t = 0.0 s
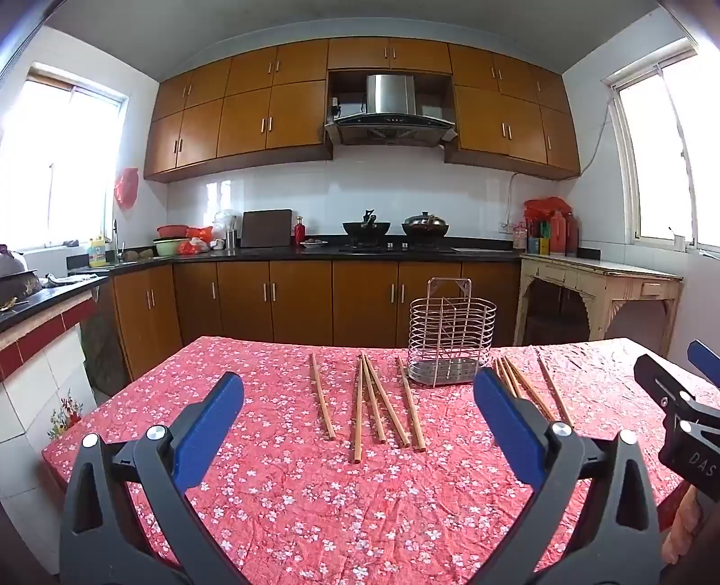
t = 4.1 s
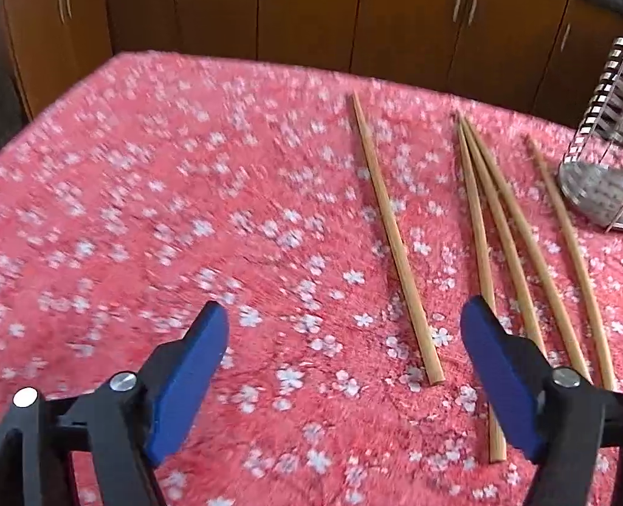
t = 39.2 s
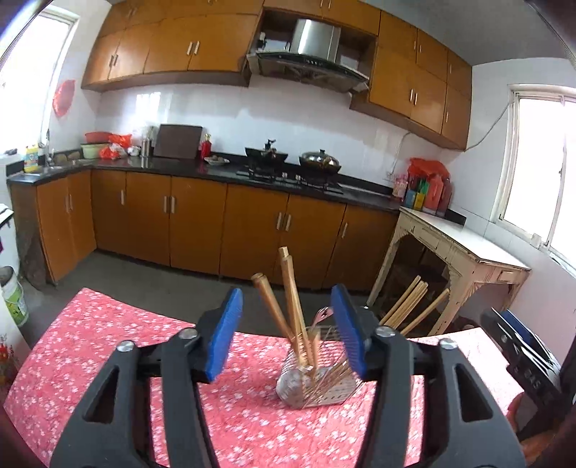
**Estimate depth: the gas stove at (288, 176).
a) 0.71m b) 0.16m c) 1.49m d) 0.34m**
c) 1.49m

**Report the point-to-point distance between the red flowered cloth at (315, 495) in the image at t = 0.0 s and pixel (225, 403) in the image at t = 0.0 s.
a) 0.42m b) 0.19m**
b) 0.19m

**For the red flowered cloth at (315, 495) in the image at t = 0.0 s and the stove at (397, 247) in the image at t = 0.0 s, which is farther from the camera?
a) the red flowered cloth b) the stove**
b) the stove

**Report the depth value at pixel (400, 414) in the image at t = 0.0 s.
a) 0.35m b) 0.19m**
a) 0.35m

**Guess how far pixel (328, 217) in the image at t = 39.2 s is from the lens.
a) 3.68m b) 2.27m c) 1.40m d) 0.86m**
c) 1.40m

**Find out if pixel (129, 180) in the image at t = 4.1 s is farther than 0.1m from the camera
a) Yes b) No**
a) Yes

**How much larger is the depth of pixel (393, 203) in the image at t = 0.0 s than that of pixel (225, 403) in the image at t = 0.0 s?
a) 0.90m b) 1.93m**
b) 1.93m

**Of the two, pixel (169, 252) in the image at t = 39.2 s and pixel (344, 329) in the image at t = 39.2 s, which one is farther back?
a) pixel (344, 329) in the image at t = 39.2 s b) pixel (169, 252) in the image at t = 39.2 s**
b) pixel (169, 252) in the image at t = 39.2 s

